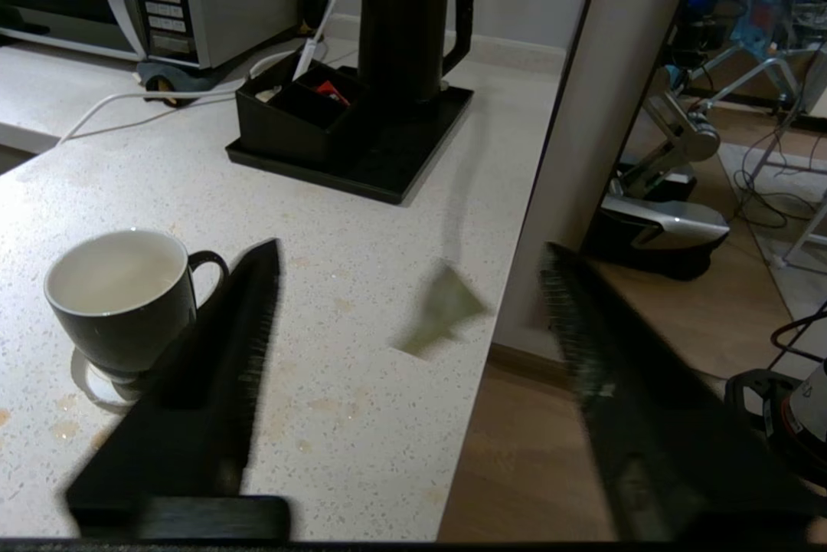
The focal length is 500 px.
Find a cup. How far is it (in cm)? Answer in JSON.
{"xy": [119, 280], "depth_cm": 35.7}
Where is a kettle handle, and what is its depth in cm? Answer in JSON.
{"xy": [459, 48], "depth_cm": 78.1}
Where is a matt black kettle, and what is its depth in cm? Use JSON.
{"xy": [405, 66], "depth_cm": 69.3}
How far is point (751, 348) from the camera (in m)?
1.62
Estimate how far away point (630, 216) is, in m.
1.78
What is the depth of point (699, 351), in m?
1.58
